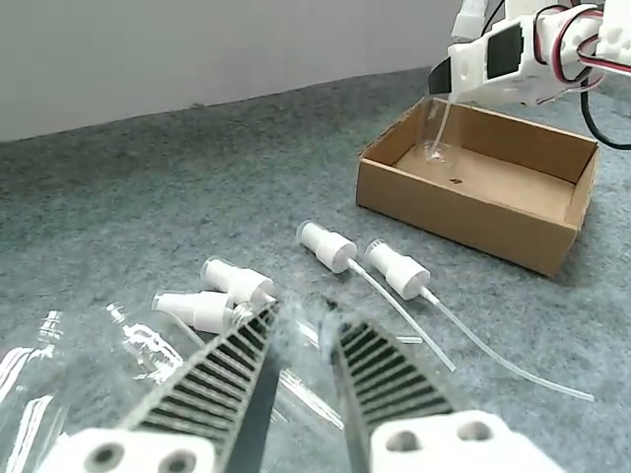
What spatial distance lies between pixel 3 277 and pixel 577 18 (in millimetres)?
347

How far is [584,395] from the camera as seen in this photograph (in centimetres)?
23.3

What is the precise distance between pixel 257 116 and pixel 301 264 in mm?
221

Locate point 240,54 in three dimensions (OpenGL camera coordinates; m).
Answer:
(-0.078, 0.188, -0.465)

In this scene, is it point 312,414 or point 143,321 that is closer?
point 312,414

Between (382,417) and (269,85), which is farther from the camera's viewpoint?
(269,85)

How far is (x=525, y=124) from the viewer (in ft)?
1.29

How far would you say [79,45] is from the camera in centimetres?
38.5

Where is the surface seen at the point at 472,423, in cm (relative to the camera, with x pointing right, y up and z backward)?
(2.8, -3.4, -8.1)

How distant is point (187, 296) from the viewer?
0.24 metres

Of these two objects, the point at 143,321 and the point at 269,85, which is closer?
the point at 143,321

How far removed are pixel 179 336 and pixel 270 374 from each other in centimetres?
15.3

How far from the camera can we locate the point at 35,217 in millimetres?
318

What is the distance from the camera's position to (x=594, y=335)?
264 millimetres

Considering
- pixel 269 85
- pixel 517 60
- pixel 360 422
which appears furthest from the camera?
pixel 269 85

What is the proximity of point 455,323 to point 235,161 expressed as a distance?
0.23 m

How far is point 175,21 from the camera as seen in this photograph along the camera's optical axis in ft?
1.36

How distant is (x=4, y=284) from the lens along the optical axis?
0.27m

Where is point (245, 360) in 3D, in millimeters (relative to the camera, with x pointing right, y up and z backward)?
(-16, -30, -106)

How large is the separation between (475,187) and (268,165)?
0.18 metres

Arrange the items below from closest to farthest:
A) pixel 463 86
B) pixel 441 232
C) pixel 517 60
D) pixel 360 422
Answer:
pixel 360 422 → pixel 517 60 → pixel 463 86 → pixel 441 232

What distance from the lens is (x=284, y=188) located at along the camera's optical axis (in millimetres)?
365

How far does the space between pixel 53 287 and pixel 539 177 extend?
0.39 meters
